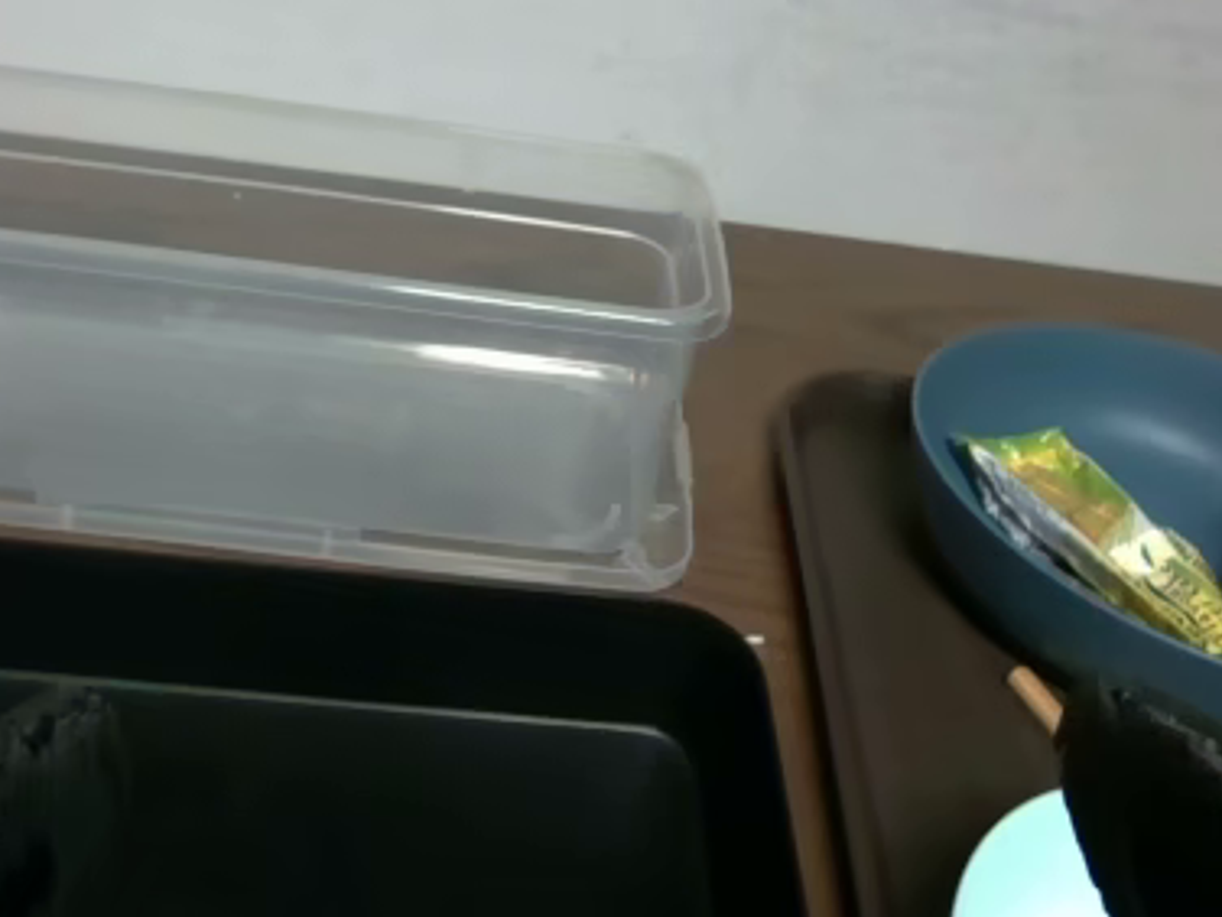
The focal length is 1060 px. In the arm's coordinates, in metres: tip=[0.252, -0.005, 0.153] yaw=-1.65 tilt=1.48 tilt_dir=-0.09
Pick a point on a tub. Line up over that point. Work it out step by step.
Tub: at (190, 333)
Where the gripper would land: below the picture
Error right in the picture ≈ -0.106 m
Error up in the picture ≈ 0.210 m
Picture right, in the arm's axes = (cos(yaw), sin(yaw)) = (cos(-1.65), sin(-1.65)) = (-0.079, -0.997)
Picture up, in the arm's axes = (-sin(yaw), cos(yaw)) = (0.997, -0.079)
Move = error right × picture right + error up × picture up = -0.106 × (-0.079, -0.997) + 0.210 × (0.997, -0.079) = (0.218, 0.089) m
Goal = tip + move = (0.252, -0.005) + (0.218, 0.089) = (0.470, 0.084) m
Distance to move = √(0.218² + 0.089²) = 0.235 m
Lined up before the move (within 0.02 m)? 0.235 ≥ 0.02, so no
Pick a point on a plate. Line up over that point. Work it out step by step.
Plate: at (1165, 479)
Where the gripper would land: below the picture
Error right in the picture ≈ 0.258 m
Error up in the picture ≈ 0.274 m
Picture right, in the arm's axes = (cos(yaw), sin(yaw)) = (cos(-1.65), sin(-1.65)) = (-0.079, -0.997)
Picture up, in the arm's axes = (-sin(yaw), cos(yaw)) = (0.997, -0.079)
Move = error right × picture right + error up × picture up = 0.258 × (-0.079, -0.997) + 0.274 × (0.997, -0.079) = (0.253, -0.279) m
Goal = tip + move = (0.252, -0.005) + (0.253, -0.279) = (0.505, -0.284) m
Distance to move = √(0.253² + (-0.279)²) = 0.377 m
Lined up before the move (within 0.02 m)? 0.377 ≥ 0.02, so no
